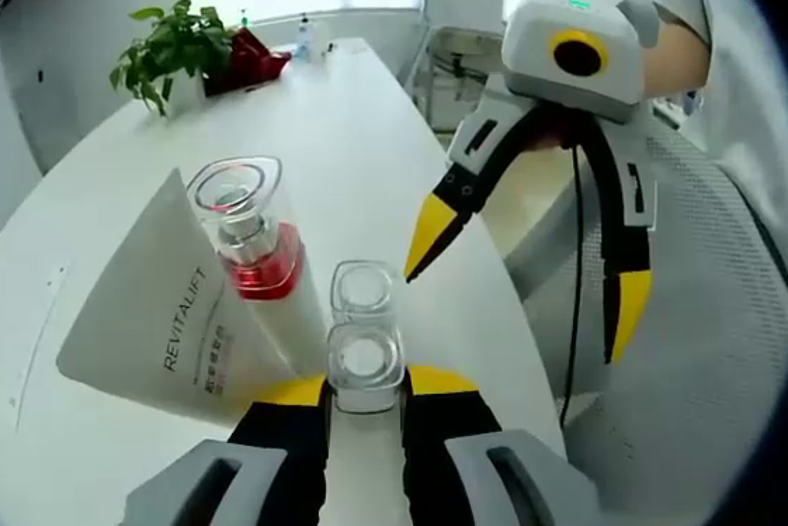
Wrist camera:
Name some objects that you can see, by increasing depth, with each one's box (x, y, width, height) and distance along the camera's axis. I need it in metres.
clear pump bottle: [188, 156, 138, 221]; 0.098 m
red bag: [204, 28, 88, 69]; 0.763 m

